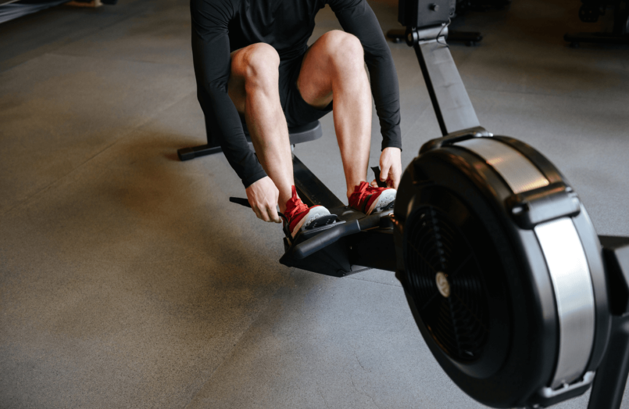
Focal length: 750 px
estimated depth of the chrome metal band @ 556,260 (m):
1.33
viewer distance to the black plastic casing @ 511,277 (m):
1.34
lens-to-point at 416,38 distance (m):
1.92
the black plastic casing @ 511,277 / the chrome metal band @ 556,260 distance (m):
0.08
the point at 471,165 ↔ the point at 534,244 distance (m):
0.19
